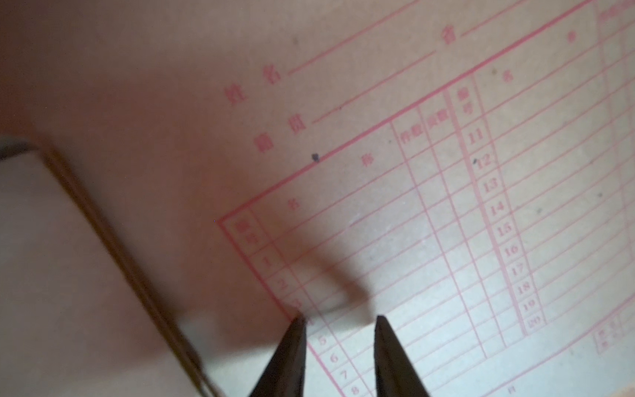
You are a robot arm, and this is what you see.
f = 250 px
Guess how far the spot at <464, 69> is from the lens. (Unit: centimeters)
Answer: 7.7 cm.
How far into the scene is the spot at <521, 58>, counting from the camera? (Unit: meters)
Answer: 0.078 m.
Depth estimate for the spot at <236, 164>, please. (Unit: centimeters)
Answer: 7.6 cm.
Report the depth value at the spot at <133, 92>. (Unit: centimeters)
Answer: 6.8 cm.
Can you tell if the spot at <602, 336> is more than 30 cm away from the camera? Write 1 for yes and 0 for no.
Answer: 0
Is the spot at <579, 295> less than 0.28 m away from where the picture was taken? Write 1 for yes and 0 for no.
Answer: 1
